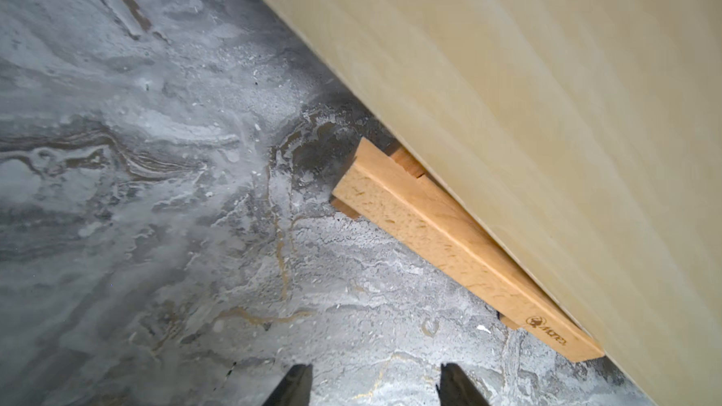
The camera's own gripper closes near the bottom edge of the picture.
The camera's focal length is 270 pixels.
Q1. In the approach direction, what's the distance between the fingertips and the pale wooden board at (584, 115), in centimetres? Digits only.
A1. 3.7

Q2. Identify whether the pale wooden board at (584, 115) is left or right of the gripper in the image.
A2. right

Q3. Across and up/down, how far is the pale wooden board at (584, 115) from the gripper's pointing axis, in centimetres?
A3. 7.1 to the right, 7.8 up

